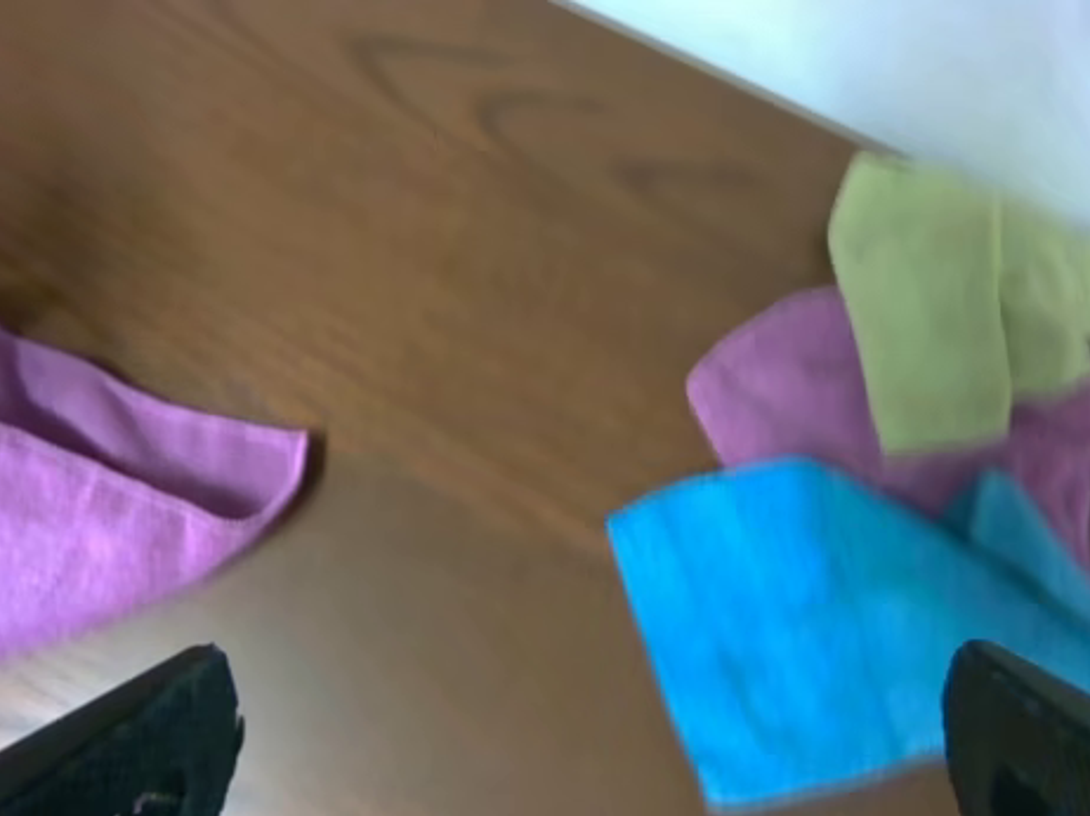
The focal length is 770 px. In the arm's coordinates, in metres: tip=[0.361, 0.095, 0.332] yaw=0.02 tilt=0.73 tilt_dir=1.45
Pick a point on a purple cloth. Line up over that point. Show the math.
Purple cloth: at (777, 380)
Where the gripper would land: (502, 663)
Error right in the image: about 0.160 m
Error up in the image: about 0.165 m
Image right, in the arm's axes = (cos(yaw), sin(yaw)) = (cos(0.02), sin(0.02)) = (1.000, 0.020)
Image up, in the arm's axes = (-sin(yaw), cos(yaw)) = (-0.020, 1.000)
Move = error right * image right + error up * image up = 0.160 * (1.000, 0.020) + 0.165 * (-0.020, 1.000) = (0.157, 0.168) m
Target = tip + move = (0.361, 0.095) + (0.157, 0.168) = (0.518, 0.263) m
Length of the move = sqrt(0.157^2 + 0.168^2) = 0.230 m
Lined up already (within 0.02 m)? 0.230 >= 0.02, so no
